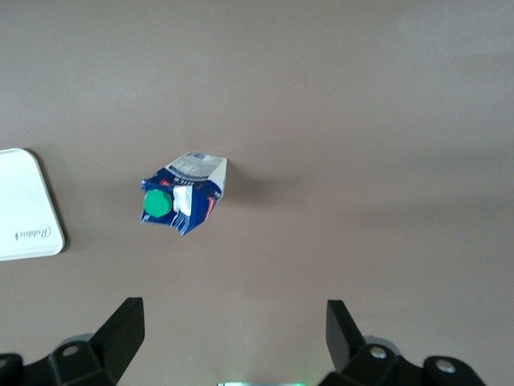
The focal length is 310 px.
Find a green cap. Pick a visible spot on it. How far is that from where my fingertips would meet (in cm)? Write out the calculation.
Where the fingertips would meet: pixel (238, 307), depth ≈ 16.4 cm
Green cap: pixel (157, 204), depth ≈ 37.6 cm
Ahead = object depth − fingertip depth = 37.6 − 16.4 = 21.2 cm
Right of the fingertips ≈ -11.2 cm
Down from the fingertips ≈ -4.7 cm
Straight-line distance = √(ahead² + right² + down²) = √(21.2² + (-11.2)² + (-4.7)²) = 24.4 cm
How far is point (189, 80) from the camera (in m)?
0.52
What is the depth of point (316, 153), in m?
0.53
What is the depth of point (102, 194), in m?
0.59
